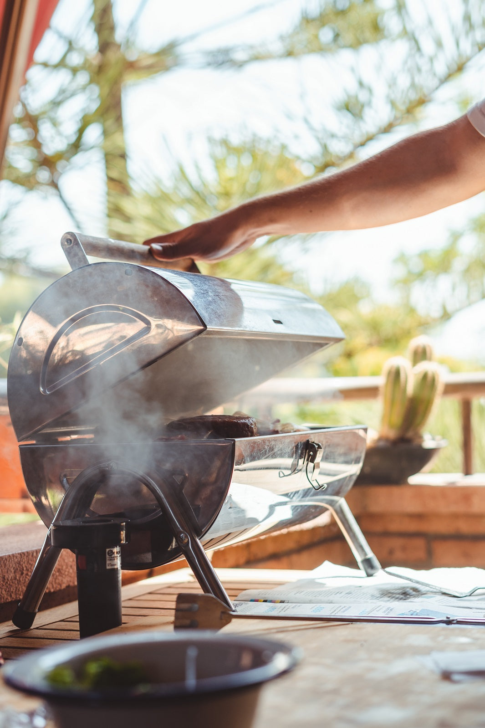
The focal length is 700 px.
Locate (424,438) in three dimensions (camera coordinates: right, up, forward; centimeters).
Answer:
(71, -29, 274)

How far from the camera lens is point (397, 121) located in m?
3.64

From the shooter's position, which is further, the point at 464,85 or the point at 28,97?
the point at 464,85

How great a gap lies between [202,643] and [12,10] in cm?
187

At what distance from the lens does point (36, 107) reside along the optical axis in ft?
10.1

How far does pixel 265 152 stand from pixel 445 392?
1635 mm

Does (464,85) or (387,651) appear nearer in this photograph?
(387,651)

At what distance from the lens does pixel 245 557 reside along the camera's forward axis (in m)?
2.11

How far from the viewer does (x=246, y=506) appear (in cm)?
124

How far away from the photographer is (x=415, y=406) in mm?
2668

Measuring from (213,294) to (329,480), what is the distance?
0.52m

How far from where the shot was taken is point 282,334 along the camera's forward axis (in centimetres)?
144

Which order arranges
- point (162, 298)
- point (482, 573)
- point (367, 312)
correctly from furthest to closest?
point (367, 312)
point (482, 573)
point (162, 298)

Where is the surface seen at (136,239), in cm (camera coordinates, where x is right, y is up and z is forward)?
(-55, 65, 366)

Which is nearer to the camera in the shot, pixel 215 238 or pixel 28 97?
pixel 215 238

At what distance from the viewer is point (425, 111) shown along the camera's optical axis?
366cm

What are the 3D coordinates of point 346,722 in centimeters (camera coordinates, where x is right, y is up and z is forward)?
(10, -35, 69)

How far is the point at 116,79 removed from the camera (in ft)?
11.1

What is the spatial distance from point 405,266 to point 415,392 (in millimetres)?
6409

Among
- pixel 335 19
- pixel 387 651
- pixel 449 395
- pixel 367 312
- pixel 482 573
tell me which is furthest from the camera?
pixel 367 312

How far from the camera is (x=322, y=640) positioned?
102 centimetres

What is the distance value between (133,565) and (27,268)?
2.55m

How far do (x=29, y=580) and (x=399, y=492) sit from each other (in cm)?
179
